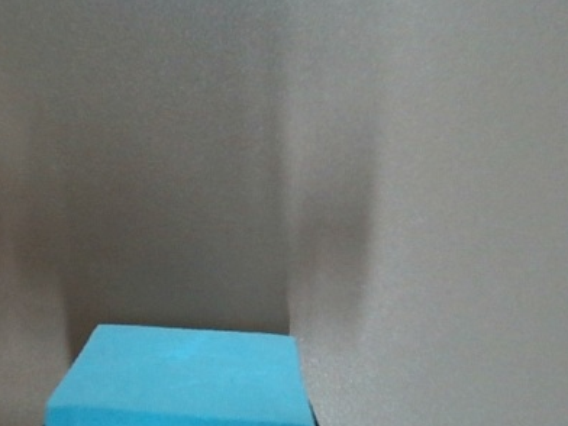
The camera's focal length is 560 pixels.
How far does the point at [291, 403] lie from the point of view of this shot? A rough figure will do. 13 centimetres
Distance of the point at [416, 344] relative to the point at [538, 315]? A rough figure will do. 4 centimetres
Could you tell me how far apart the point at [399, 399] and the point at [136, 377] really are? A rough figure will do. 9 centimetres
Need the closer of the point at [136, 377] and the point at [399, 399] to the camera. The point at [136, 377]
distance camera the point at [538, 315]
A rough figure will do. 19 centimetres
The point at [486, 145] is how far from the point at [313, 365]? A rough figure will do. 9 centimetres
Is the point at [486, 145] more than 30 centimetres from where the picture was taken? No
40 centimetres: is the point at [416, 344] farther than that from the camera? No
